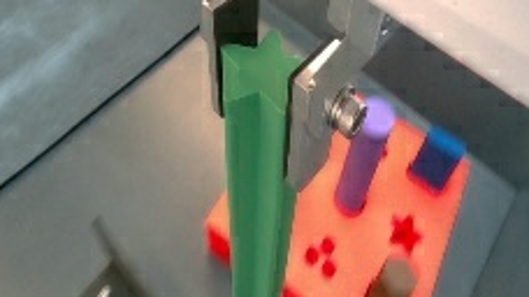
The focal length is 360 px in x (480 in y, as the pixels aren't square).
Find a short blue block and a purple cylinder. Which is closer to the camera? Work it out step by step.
Short blue block: at (439, 154), depth ~ 39.2 cm
Purple cylinder: at (365, 151), depth ~ 34.2 cm
Comparison: 34.2 < 39.2
Answer: purple cylinder
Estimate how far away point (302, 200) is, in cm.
41.3
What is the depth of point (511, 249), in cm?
42.7
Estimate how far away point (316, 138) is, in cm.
11.7
